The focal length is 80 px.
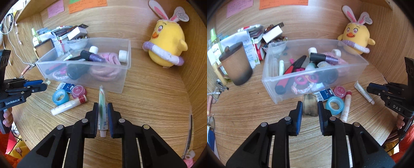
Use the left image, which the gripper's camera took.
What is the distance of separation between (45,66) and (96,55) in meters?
0.145

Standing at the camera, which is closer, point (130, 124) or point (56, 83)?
point (130, 124)

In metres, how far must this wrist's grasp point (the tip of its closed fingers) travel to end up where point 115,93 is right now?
0.055

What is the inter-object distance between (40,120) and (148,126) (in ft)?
0.690

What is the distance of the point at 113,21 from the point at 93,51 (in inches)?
7.60

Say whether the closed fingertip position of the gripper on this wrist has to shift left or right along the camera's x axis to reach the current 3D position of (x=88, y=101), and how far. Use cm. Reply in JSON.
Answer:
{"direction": "left", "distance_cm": 2.9}

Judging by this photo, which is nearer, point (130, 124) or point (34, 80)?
point (130, 124)

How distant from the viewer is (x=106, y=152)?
9.4 cm

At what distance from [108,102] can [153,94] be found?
0.352 ft

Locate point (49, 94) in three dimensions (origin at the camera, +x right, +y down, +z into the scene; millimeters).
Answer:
(-148, 24, 188)

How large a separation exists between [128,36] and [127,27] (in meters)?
0.047

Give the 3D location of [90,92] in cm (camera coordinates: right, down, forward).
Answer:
(-2.6, 1.5, 18.1)

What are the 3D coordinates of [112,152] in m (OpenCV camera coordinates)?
(0.016, 0.106, 0.093)

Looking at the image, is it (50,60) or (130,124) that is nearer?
(130,124)

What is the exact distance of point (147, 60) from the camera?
25.5 centimetres

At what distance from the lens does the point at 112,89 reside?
16.7 cm

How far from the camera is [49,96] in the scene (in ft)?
0.599

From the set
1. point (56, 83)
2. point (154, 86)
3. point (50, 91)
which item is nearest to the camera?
point (154, 86)

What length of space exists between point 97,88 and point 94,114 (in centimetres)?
9.6

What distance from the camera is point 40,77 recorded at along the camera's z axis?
0.827 feet

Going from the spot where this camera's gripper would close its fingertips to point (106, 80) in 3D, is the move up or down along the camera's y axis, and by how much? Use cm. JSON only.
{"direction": "up", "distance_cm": 4.6}

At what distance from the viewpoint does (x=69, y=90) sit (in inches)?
7.17

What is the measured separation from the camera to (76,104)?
150mm

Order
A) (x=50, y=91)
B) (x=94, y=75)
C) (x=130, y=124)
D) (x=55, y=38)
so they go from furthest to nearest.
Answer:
1. (x=55, y=38)
2. (x=50, y=91)
3. (x=94, y=75)
4. (x=130, y=124)

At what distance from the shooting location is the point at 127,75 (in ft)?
0.678

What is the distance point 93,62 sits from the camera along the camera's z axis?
12.8cm

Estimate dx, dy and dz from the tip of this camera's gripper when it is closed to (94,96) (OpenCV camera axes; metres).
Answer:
(-0.018, -0.014, 0.044)
